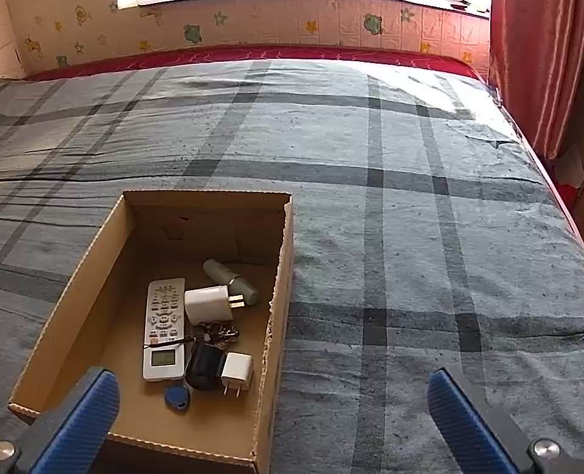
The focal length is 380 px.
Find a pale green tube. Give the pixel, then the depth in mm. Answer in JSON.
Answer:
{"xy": [222, 274], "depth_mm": 456}

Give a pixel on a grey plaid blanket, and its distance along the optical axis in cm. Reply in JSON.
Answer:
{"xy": [406, 234], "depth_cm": 53.0}

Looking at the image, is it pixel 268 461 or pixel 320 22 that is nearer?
pixel 268 461

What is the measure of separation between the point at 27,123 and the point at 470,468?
1252mm

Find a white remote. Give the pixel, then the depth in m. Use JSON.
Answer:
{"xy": [164, 329], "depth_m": 0.400}

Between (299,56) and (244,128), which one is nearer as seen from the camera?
(244,128)

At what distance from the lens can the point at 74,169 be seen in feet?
2.315

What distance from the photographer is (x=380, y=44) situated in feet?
4.193

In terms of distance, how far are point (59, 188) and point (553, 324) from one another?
877mm

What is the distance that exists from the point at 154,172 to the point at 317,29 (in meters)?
0.966

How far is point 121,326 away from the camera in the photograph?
41.9cm

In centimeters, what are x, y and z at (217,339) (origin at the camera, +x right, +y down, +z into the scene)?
(-8.3, 11.4, 40.5)

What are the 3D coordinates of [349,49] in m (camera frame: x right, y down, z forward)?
(0.218, -0.697, 1.271)

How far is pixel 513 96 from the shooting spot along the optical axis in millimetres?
1116

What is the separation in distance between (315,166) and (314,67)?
18.48 inches

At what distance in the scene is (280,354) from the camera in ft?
1.162

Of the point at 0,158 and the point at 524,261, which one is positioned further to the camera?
the point at 0,158

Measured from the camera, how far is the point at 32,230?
568mm

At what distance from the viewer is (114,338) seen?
0.407 m

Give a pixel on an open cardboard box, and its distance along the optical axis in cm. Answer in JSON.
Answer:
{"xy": [81, 289], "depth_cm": 34.6}

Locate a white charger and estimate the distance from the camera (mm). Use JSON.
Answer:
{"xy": [210, 303], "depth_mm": 405}

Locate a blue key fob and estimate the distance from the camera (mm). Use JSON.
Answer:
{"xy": [178, 397], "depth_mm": 352}

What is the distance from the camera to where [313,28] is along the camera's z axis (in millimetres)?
1275
